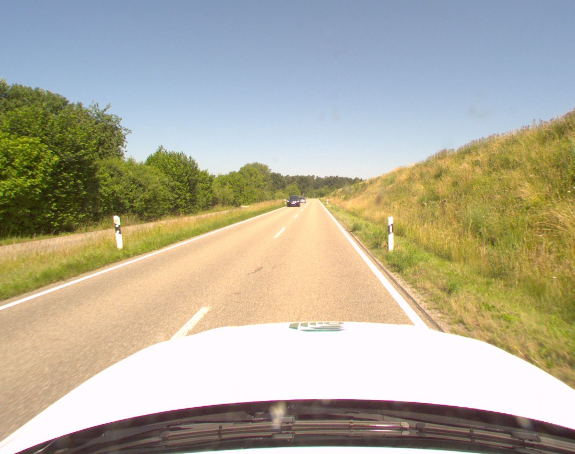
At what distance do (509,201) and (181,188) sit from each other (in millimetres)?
27618

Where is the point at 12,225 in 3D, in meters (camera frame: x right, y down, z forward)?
(-11.76, -0.12, 15.53)

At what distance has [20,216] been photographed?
16826 millimetres

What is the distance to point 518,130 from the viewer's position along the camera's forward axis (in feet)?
53.4

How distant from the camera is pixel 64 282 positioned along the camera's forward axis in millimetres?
6479

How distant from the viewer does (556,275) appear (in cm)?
555

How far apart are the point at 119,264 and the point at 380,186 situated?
108 feet

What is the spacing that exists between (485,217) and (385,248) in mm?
3064

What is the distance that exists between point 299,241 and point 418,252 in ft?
12.9

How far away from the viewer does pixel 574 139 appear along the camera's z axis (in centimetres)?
1100

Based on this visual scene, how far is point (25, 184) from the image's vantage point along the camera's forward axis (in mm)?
14972

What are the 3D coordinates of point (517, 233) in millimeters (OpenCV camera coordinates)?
(5371, 153, 7522)

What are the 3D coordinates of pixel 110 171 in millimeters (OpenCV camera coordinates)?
(-11401, -3668, 22675)

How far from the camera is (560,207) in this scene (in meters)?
7.51

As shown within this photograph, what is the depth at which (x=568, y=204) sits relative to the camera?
7.35m

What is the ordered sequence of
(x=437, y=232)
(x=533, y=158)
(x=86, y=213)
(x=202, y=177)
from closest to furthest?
(x=437, y=232), (x=533, y=158), (x=86, y=213), (x=202, y=177)

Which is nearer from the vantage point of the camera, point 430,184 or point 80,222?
point 430,184

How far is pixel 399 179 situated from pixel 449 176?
13276 mm

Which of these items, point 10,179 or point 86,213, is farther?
point 86,213

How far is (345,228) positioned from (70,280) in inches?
437

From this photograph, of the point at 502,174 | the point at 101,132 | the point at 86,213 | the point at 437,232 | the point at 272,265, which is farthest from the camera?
the point at 101,132

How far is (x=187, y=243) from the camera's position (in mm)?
11420

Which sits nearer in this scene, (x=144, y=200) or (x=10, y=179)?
(x=10, y=179)
